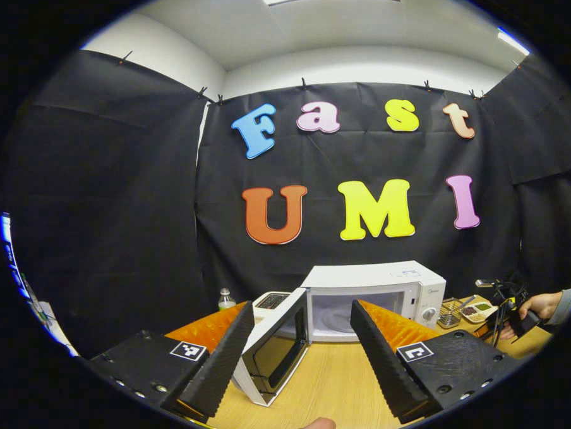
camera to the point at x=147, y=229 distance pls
Its depth is about 75.3 cm.
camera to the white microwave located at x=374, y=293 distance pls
Its depth is about 48.9 cm.
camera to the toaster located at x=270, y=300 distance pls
Its depth is about 58.4 cm.
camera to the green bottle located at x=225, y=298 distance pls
Its depth is about 57.0 cm.
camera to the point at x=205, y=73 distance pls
Its depth is about 135.7 cm.
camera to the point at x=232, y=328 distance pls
Its depth is about 9.8 cm.
